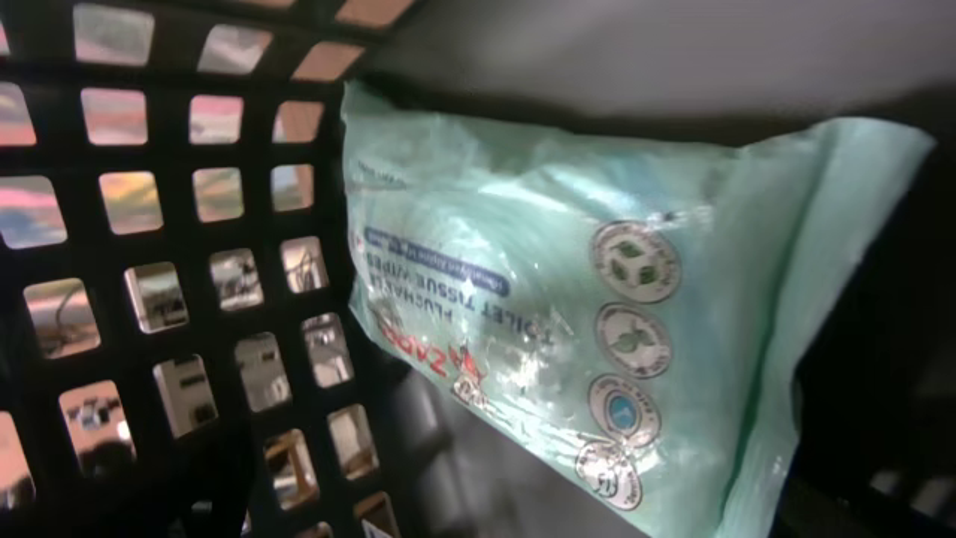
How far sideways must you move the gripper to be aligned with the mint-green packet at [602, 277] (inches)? Right: 0.8 inches.
